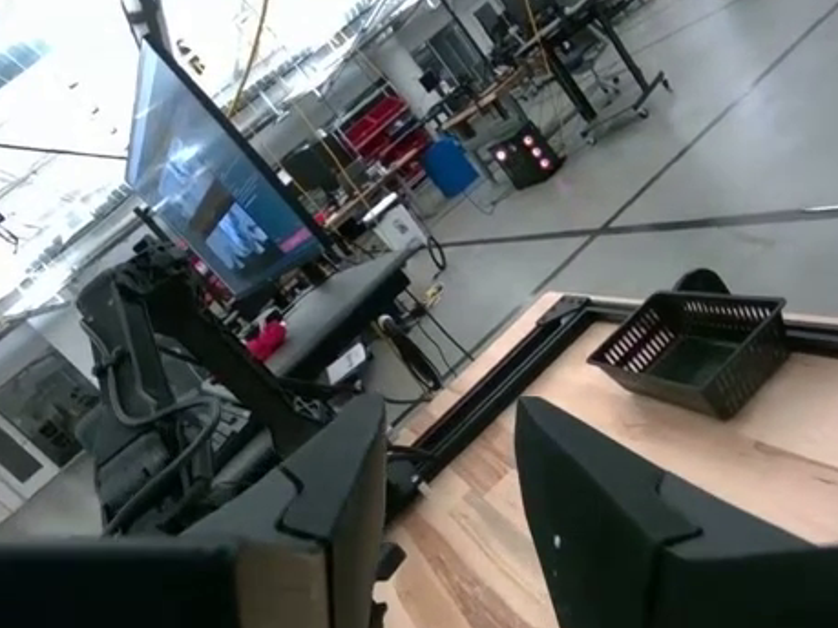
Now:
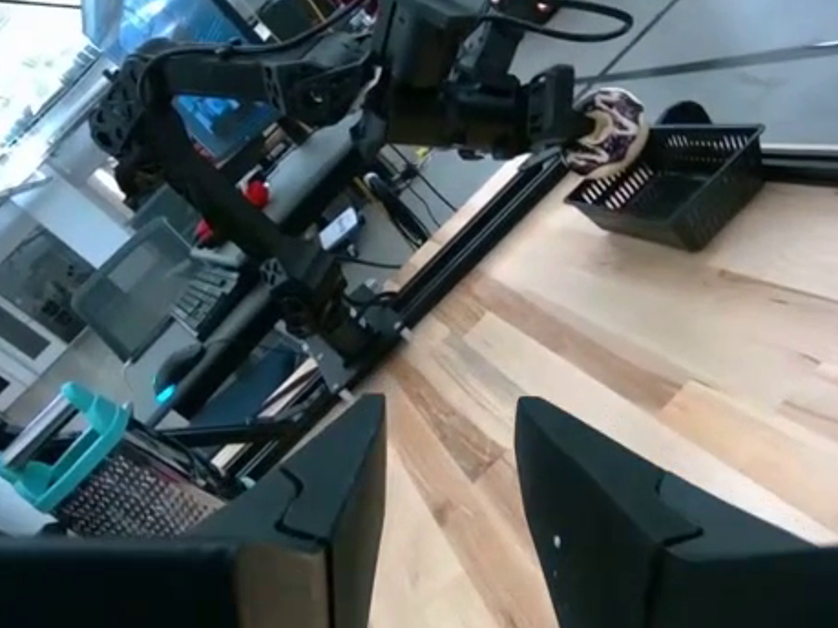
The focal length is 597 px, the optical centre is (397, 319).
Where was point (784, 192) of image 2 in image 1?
[810, 364]
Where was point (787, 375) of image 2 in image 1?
out of view
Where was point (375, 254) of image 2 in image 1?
[381, 389]
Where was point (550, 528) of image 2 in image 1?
on the gripper
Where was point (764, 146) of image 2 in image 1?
[786, 318]
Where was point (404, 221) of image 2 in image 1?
[413, 360]
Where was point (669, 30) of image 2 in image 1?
[666, 189]
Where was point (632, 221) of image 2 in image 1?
[657, 384]
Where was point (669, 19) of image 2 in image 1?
[665, 179]
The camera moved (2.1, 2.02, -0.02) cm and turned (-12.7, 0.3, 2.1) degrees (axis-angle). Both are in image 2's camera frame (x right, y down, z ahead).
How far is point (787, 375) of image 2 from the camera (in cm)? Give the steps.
Match in image 1: out of view, so can't triangulate
Depth ≈ 37.5 cm
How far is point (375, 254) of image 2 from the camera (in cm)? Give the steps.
Match in image 1: (381, 389)
Lens distortion: small
With the camera's turn undone = (381, 389) rotated by (12.7, -0.3, -2.1) degrees = (378, 257)
Disparity in x = 378 - 375 = 3 px, too small to triangulate
Depth ≈ 350.4 cm
